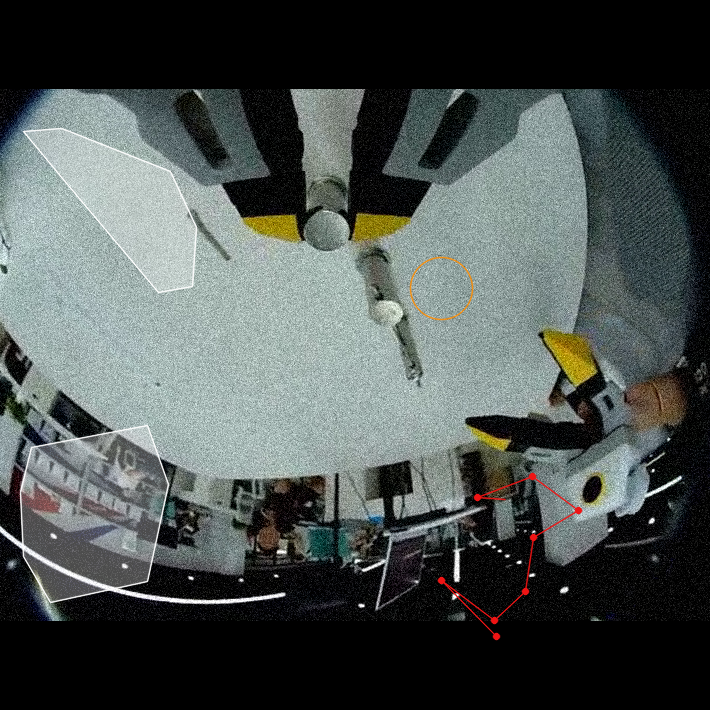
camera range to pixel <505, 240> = 16.2 centimeters.
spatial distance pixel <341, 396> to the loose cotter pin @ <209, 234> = 24.3 centimeters.
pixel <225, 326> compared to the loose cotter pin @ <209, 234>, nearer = The loose cotter pin @ <209, 234>.
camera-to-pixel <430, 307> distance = 21.5 centimeters.
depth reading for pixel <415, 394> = 32.4 centimeters.
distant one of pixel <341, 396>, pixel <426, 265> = Pixel <341, 396>.
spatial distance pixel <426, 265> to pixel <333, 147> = 11.5 centimeters.
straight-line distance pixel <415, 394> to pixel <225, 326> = 24.9 centimeters.
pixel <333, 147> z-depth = 11.3 centimeters.
